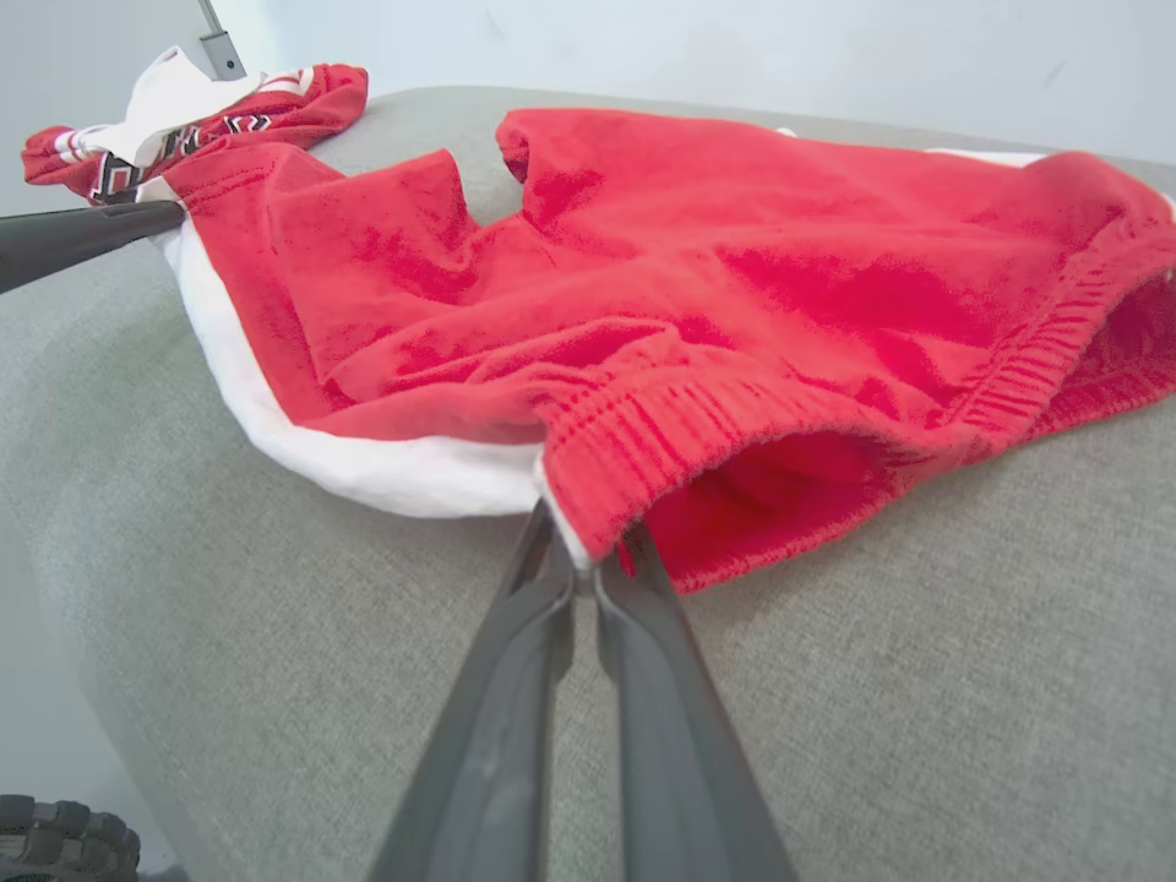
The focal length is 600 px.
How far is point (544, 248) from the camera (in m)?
0.25
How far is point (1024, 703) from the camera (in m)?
0.12
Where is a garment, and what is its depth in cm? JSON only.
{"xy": [772, 320], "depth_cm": 18.5}
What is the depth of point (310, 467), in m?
0.17
